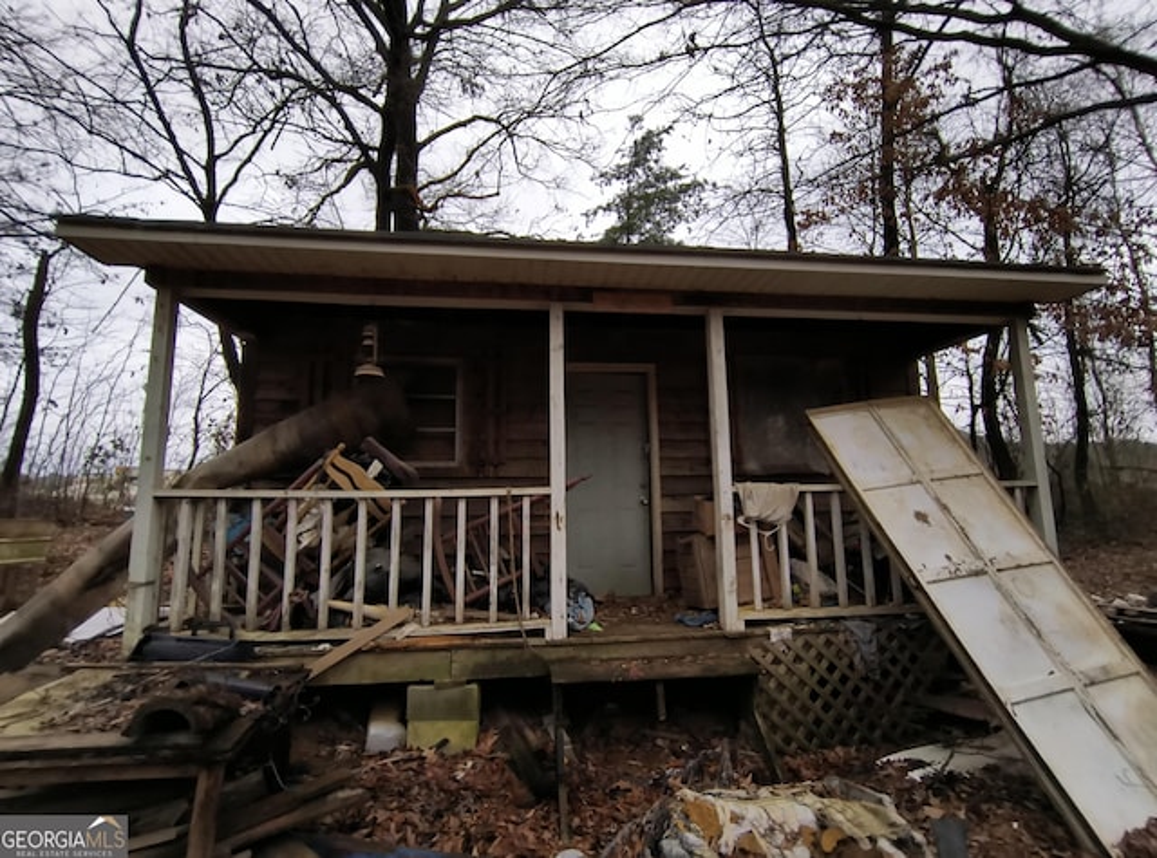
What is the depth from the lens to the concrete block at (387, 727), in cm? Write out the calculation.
Opposite edges: (384, 699), (384, 753)
True size across the view ~ 34.0 cm
Apparent size = 753 - 699 = 54 px
Focal length ~ 580 px
Distance from the camera = focal length * true size / apparent size = 580 * 34.0 / 54 = 365.2 cm
